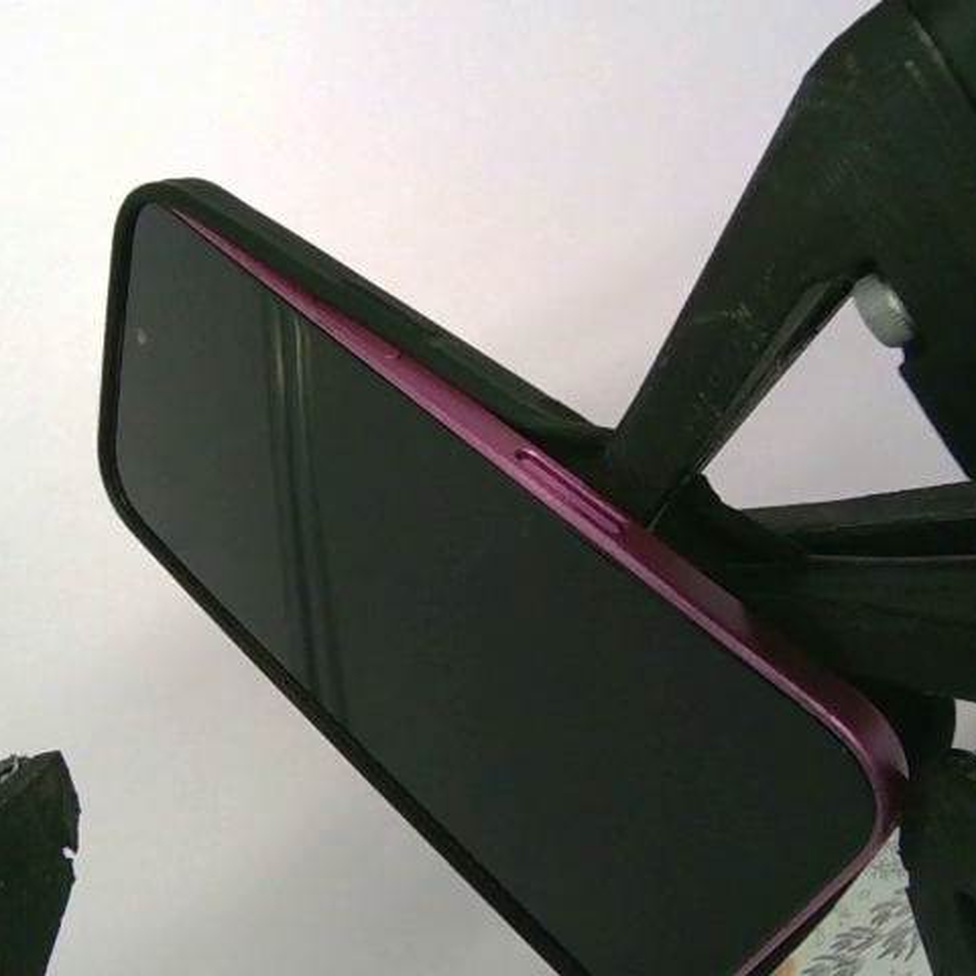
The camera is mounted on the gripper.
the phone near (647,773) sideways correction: 2.1 centimeters right
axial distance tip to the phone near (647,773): 1.7 centimeters
